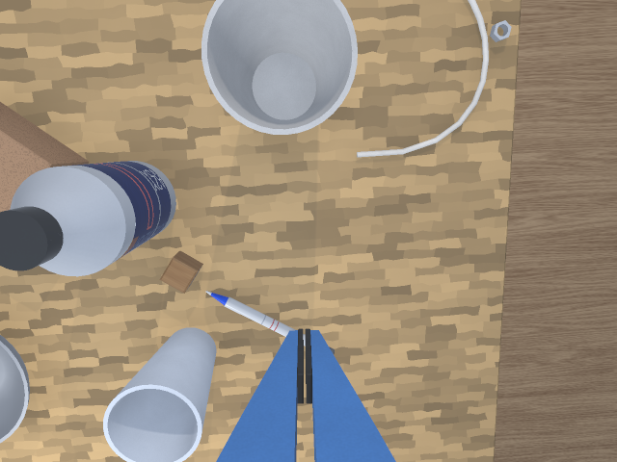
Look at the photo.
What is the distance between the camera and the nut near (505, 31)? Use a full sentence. The distance from the camera to the nut near (505, 31) is 30.7 cm.
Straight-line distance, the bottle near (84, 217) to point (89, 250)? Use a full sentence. The 3D distance between the bottle near (84, 217) and point (89, 250) comes to 2.0 cm.
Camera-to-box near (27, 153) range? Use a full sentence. The box near (27, 153) is at a depth of 26.5 cm.
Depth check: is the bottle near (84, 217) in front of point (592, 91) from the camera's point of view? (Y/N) Y
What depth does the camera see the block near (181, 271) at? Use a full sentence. The block near (181, 271) has a depth from the camera of 31.7 cm.
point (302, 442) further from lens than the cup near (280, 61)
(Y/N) Y
